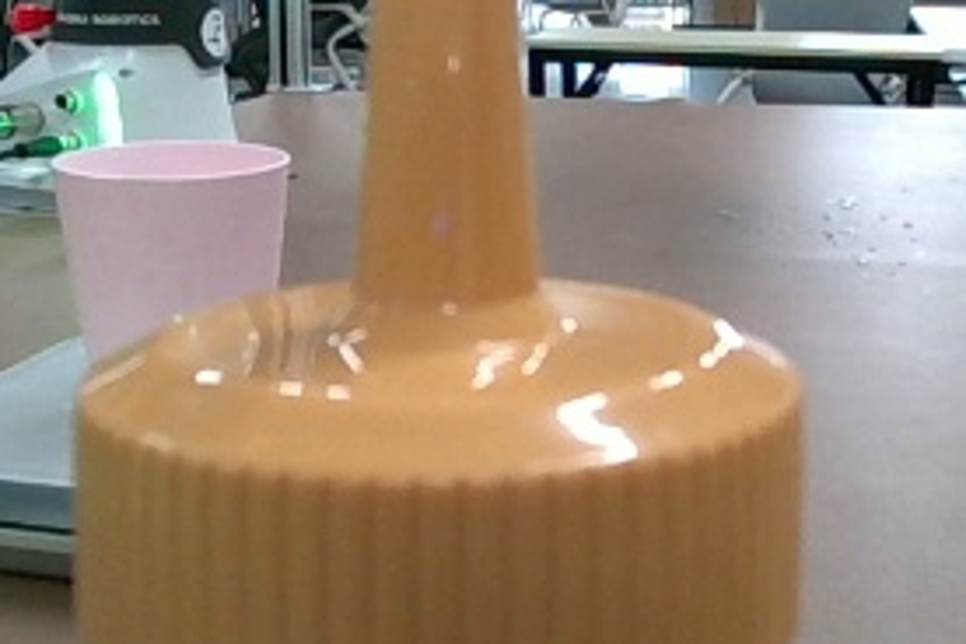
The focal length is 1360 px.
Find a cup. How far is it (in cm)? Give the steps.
Pixel: (173, 222)
Edge pixels: (66, 258), (280, 222)
Apparent size = sqrt((280 - 66)^2 + (258 - 222)^2) = 217 px
Physical size ≈ 6.7 cm
Depth = focal length * physical size / apparent size = 1360 * 6.7 / 217 = 42.0 cm
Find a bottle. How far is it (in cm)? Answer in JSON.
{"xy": [439, 526], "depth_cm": 8.4}
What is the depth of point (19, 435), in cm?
43.5
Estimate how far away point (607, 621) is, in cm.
8.8
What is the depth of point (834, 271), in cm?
82.3
